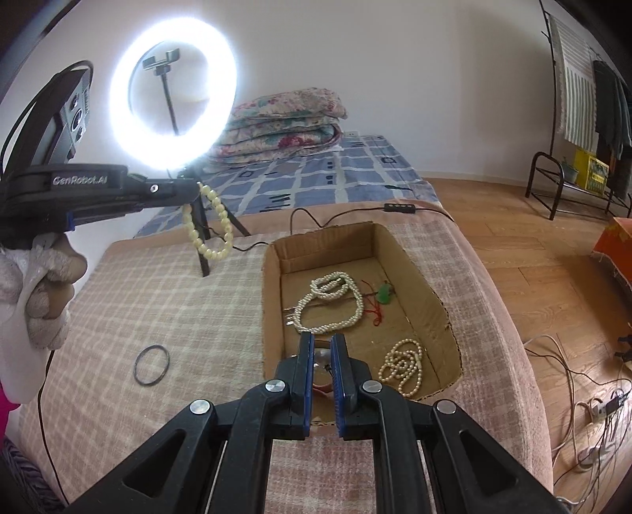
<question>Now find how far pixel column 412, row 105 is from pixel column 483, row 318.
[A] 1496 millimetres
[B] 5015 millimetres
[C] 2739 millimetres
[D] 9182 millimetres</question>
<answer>[A]</answer>
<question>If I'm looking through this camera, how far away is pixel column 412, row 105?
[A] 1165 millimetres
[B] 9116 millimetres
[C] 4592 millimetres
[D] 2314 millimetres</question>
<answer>[A]</answer>
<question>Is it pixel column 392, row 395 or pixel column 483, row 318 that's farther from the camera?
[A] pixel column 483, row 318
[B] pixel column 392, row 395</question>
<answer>[A]</answer>
